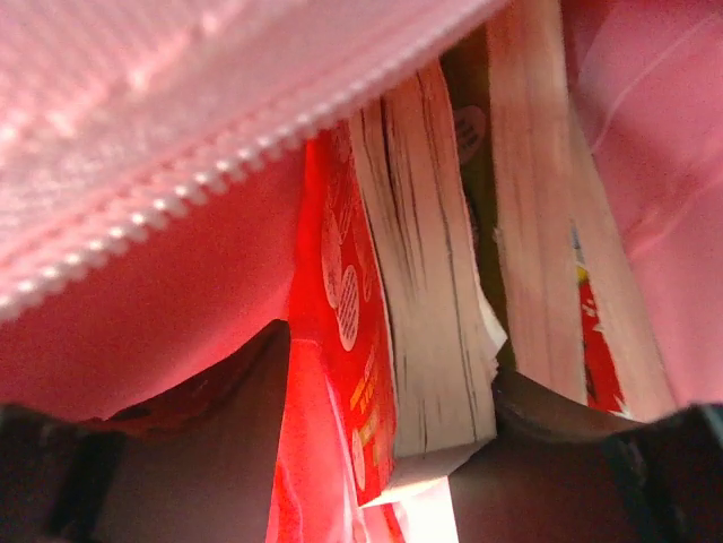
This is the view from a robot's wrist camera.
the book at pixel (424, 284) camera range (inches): 3.4
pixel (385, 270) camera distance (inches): 3.4
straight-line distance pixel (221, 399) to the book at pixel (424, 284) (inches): 1.7
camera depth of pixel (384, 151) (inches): 3.5
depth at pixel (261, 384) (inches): 4.0
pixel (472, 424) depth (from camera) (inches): 3.2
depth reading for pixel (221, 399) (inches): 3.2
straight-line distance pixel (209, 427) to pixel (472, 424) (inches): 1.8
